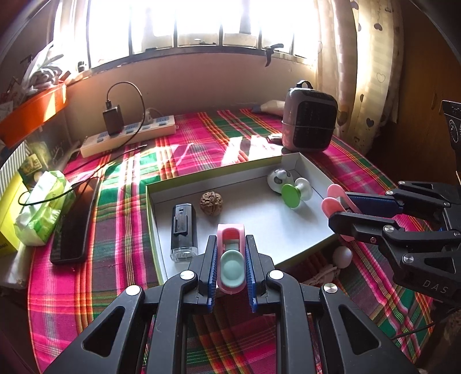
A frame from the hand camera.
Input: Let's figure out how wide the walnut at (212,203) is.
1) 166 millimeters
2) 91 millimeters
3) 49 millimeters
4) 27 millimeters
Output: 4) 27 millimeters
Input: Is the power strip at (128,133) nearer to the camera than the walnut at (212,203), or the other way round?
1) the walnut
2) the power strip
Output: 1) the walnut
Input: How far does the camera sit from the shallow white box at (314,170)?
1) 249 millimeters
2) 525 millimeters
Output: 1) 249 millimeters
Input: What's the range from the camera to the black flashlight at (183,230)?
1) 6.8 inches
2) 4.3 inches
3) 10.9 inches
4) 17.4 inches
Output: 1) 6.8 inches
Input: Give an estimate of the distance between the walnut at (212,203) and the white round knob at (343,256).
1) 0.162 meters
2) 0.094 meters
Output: 1) 0.162 meters
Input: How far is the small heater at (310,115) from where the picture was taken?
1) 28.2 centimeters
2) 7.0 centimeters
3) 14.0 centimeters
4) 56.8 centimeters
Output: 1) 28.2 centimeters
